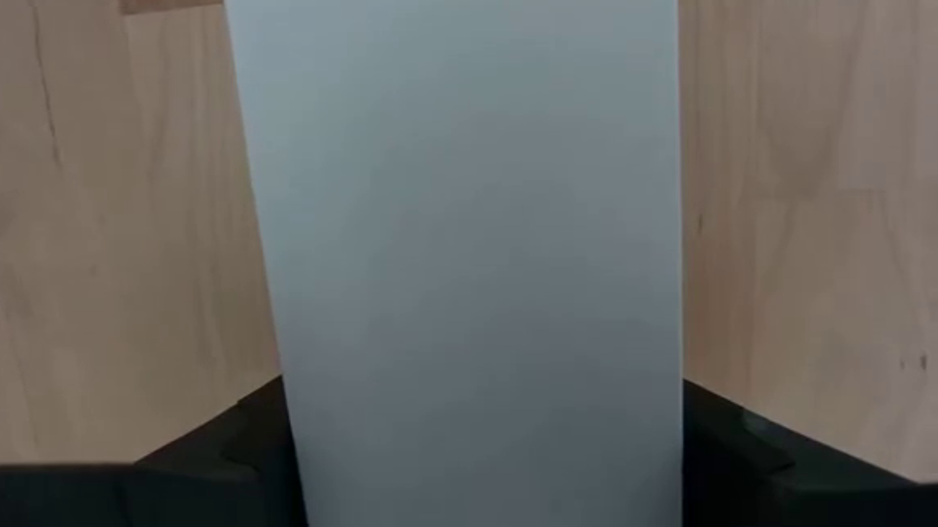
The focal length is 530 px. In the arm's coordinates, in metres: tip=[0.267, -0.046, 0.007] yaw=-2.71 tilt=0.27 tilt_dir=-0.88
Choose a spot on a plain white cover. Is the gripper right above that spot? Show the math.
Plain white cover: at (468, 224)
Spot straight below the gripper: (474, 364)
Error right in the image ~ -0.002 m
Error up in the image ~ 0.029 m
Image right, in the arm's axes = (cos(yaw), sin(yaw)) = (cos(-2.71), sin(-2.71)) = (-0.908, -0.418)
Image up, in the arm's axes = (-sin(yaw), cos(yaw)) = (0.418, -0.908)
Move = error right * image right + error up * image up = -0.002 * (-0.908, -0.418) + 0.029 * (0.418, -0.908) = (0.014, -0.025) m
New position = tip + move = (0.267, -0.046) + (0.014, -0.025) = (0.281, -0.071) m
Distance to move = sqrt(0.014**2 + (-0.025)**2) = 0.029 m
Lined up (within 0.02 m)? 0.029 >= 0.02, so no
